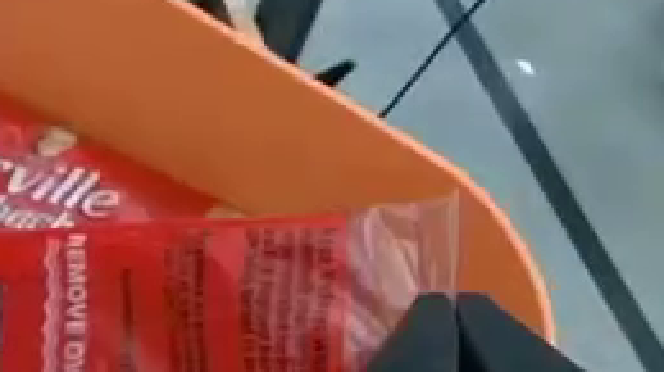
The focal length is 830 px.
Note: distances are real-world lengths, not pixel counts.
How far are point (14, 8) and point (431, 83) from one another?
1567mm

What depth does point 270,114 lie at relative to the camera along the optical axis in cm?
22.5

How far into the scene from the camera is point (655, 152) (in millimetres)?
1885

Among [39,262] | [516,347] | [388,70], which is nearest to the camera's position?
[516,347]

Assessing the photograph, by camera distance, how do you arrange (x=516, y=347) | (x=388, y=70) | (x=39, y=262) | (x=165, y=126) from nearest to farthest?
(x=516, y=347), (x=39, y=262), (x=165, y=126), (x=388, y=70)

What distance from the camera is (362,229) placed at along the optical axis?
5.40 inches

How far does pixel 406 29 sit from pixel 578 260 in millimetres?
632

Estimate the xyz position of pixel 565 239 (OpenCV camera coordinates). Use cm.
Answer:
(46.4, 10.7, 162.3)

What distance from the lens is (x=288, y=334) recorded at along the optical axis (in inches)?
5.41

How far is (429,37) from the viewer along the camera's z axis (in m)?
1.850

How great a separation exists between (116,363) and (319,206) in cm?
10.1

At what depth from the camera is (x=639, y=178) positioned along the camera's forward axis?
1.811 meters

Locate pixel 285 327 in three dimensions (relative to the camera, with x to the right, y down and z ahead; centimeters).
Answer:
(-0.7, 2.3, 13.8)

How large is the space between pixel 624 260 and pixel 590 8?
81.8 centimetres

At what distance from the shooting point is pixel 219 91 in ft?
0.746

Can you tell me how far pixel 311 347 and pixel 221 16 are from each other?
25.9 cm

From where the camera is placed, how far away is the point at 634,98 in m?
1.982

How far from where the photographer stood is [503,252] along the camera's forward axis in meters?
0.209

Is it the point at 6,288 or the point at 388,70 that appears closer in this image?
the point at 6,288

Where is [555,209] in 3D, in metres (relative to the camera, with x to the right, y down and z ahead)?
(0.456, 0.047, 1.666)

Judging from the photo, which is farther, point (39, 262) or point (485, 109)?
point (485, 109)

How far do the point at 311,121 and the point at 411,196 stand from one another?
0.033 m
